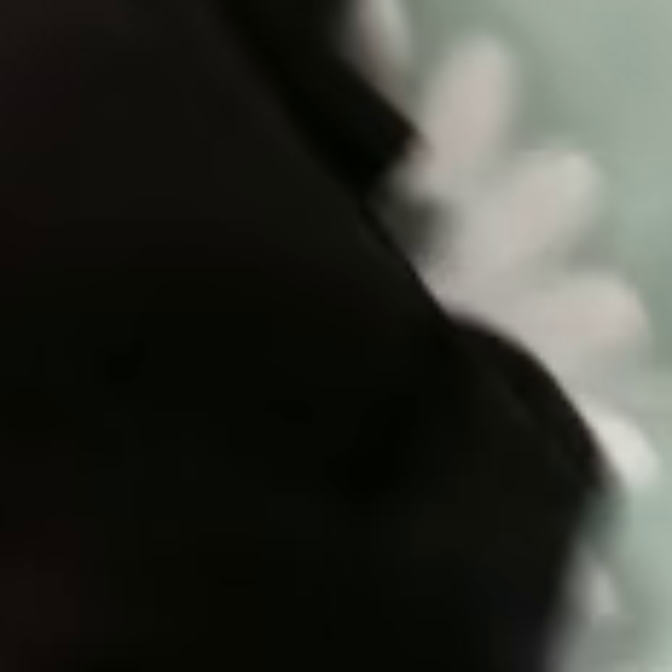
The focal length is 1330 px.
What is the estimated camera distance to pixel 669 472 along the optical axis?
204 mm

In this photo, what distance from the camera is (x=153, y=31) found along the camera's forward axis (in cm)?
20.6

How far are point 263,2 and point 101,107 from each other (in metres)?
0.03

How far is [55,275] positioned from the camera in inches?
7.61

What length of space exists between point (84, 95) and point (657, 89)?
8.2 cm

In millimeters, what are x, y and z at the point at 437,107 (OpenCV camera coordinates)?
(16, -35, 213)

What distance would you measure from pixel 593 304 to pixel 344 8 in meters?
0.06

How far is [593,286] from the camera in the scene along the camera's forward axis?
0.20 metres

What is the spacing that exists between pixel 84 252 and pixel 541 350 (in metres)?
0.07

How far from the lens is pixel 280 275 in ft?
0.64

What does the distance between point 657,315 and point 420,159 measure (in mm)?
46

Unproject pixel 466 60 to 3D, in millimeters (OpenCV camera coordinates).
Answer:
(19, -41, 208)

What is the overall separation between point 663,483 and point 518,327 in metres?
0.03

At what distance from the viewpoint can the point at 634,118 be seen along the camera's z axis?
19.2 centimetres

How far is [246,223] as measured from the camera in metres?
0.20

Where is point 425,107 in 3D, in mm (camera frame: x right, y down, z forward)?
(14, -35, 214)

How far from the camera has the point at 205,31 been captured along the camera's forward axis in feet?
0.68

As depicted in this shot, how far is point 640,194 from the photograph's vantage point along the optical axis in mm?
195
